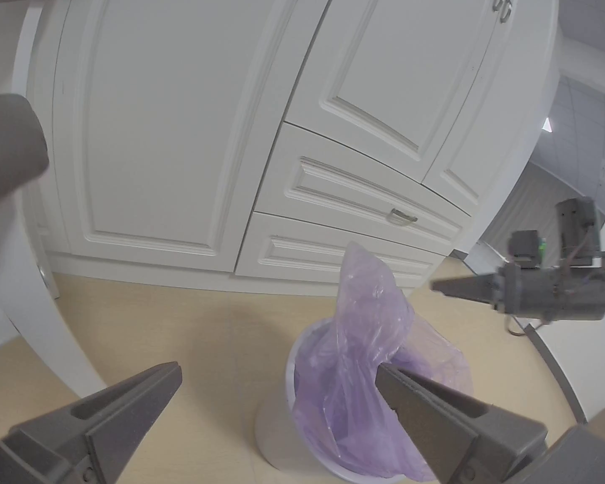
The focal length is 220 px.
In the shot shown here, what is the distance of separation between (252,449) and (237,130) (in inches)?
22.24

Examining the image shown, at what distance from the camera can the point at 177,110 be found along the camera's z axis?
11.22 inches

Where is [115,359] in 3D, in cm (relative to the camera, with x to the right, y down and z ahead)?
(-36.2, 22.6, 29.6)

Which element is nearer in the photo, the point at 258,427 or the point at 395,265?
the point at 258,427

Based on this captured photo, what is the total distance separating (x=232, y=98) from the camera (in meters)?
0.305

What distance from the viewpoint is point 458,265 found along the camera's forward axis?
1.892m

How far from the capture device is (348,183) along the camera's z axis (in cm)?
47.4

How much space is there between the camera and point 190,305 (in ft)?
1.589

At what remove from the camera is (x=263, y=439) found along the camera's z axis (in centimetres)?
26.5

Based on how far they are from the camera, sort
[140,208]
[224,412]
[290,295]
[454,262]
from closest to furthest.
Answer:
[224,412]
[140,208]
[290,295]
[454,262]

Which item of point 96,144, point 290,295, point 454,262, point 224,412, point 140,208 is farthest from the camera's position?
point 454,262

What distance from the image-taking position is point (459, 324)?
37.95 inches

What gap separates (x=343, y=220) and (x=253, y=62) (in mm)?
378

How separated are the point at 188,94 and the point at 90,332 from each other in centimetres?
50.2

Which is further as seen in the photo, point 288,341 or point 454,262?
point 454,262

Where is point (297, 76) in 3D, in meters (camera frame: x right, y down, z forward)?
(-0.002, -0.276, 0.316)

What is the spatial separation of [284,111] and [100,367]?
58.9 cm

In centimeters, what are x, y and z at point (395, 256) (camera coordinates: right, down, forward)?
(30.7, 4.6, 69.5)

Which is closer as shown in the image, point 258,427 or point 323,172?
point 258,427

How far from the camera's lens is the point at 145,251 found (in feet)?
1.327

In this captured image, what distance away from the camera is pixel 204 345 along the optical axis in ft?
1.368

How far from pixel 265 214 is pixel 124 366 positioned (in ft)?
1.402

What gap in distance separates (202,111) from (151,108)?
85 millimetres
